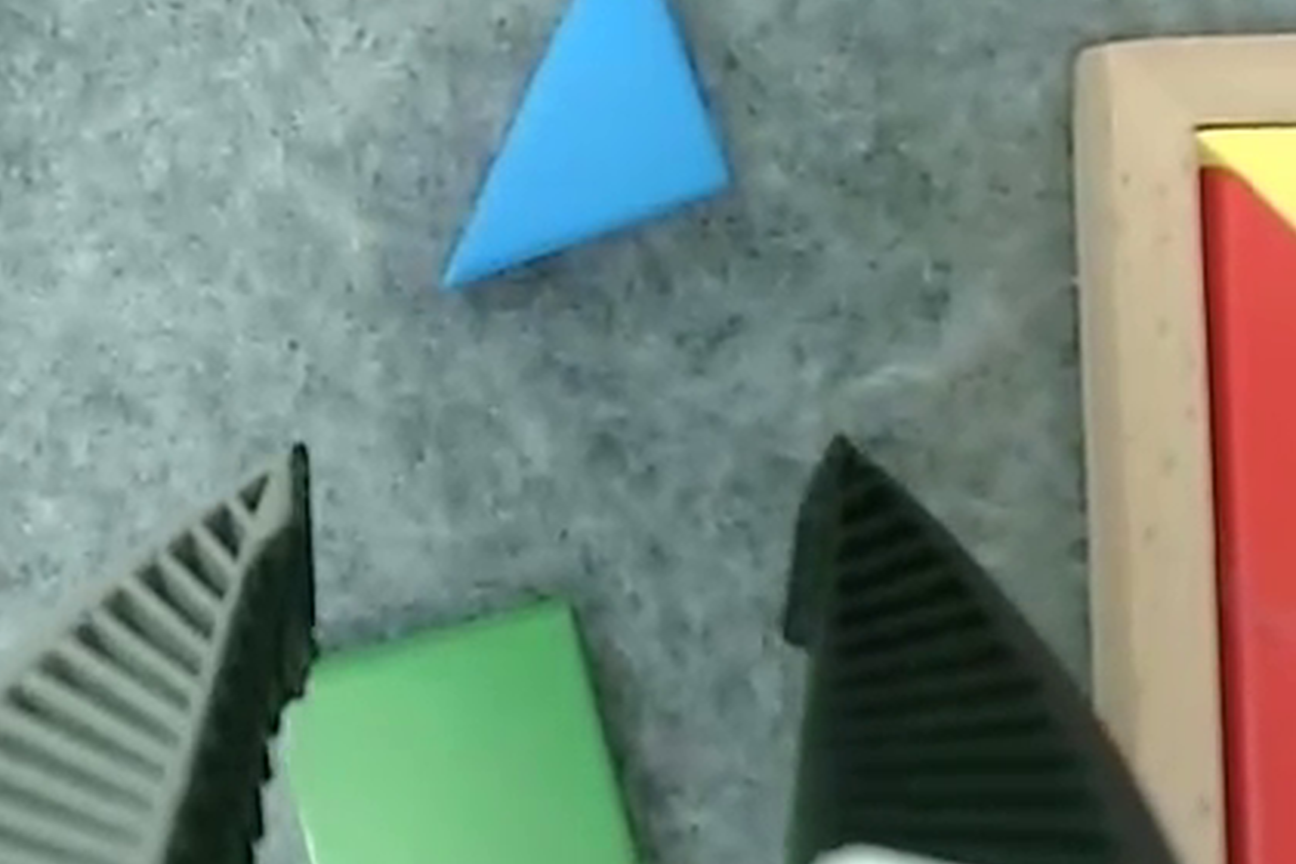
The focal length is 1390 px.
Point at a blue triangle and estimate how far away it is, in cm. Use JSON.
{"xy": [603, 121], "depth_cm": 15.2}
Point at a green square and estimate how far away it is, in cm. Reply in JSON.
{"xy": [464, 797], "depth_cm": 15.3}
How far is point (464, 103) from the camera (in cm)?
16.0
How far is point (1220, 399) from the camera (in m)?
0.151
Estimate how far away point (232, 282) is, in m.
0.160
